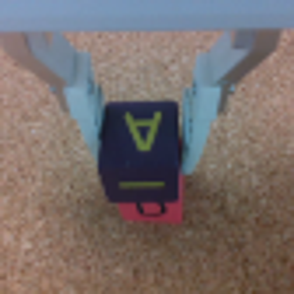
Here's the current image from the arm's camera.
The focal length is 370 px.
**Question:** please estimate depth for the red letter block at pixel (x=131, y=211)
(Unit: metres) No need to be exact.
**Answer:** 0.20 metres

